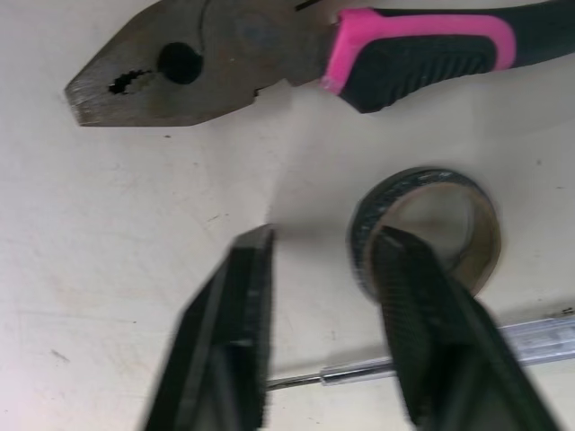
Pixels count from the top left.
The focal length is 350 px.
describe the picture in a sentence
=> a gripper's dark fingers reach over a scuffed white surface where some tools and a roll of tape are lying.
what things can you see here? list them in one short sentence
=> there's a pair of pliers, a roll of tape and a slim screwdriver with a clear handle.
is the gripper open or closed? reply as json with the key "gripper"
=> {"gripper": "open"}
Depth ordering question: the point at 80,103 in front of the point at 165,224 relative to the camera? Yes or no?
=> yes
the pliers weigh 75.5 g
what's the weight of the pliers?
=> the pliers weigh 75.5 g.
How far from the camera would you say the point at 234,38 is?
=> 7.5 centimeters
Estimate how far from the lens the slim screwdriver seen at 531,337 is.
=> 12.3 centimeters
